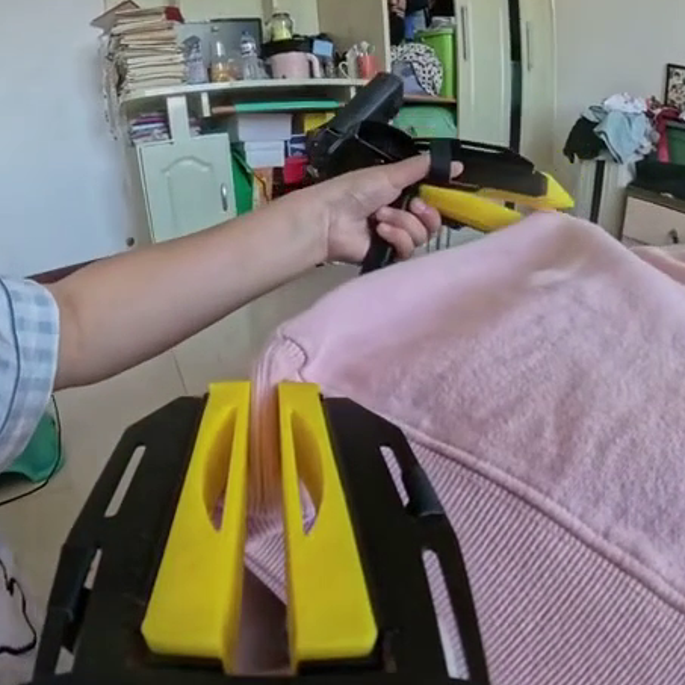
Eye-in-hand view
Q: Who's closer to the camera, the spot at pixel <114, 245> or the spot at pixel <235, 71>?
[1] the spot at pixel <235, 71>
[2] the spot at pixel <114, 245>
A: 1
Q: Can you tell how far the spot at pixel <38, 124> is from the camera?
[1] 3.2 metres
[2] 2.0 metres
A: 2
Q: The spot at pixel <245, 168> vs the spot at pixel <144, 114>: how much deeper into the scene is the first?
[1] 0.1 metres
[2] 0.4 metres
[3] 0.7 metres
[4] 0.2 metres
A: 2
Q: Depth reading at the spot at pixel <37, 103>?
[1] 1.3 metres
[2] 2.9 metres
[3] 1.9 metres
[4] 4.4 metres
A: 3
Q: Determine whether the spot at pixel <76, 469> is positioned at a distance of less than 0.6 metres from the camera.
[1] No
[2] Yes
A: 1
